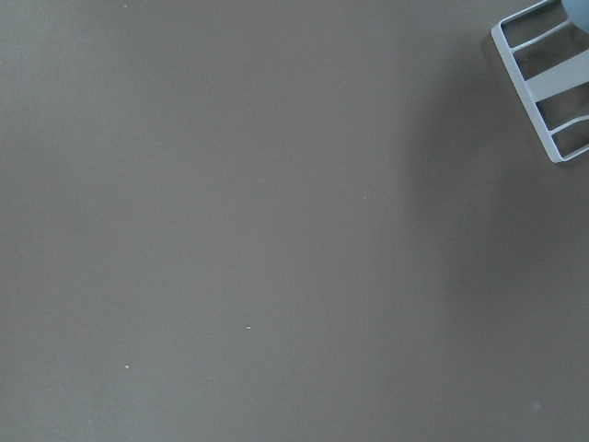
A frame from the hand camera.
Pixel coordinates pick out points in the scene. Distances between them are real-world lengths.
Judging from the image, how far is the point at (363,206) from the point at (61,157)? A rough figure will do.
Around 26 centimetres, point to point.

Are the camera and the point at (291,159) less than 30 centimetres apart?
No.

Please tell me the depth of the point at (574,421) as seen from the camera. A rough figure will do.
Its depth is about 38 centimetres.

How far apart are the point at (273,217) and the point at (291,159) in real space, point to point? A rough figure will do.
I'd say 5 centimetres.

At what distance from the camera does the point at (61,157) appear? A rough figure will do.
Roughly 36 centimetres from the viewpoint.

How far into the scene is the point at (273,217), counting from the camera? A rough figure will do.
Looks like 37 centimetres.

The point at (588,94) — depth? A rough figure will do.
Maybe 38 centimetres.

